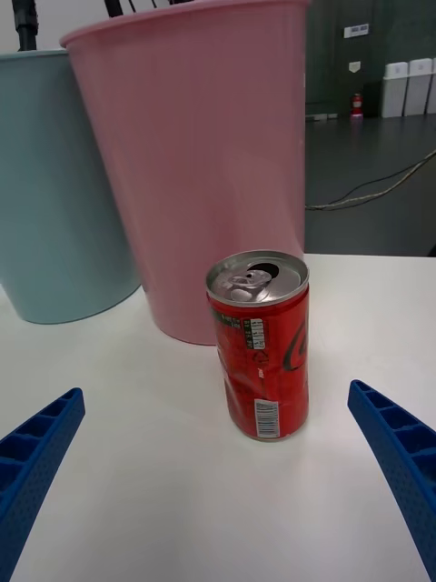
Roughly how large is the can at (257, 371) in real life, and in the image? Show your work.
Real size ≈ 11.0 cm
Edges: (257, 251), (257, 438)
Size in pixels = 438 - 251 = 187 px
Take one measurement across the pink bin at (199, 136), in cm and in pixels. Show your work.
Real size ≈ 13.9 cm
Edges: (116, 196), (303, 133)
Size in pixels = √((303 - 116)² + (196 - 133)²) = 197 px
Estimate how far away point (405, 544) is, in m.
0.160
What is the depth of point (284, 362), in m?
0.177
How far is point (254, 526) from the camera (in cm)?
17.5
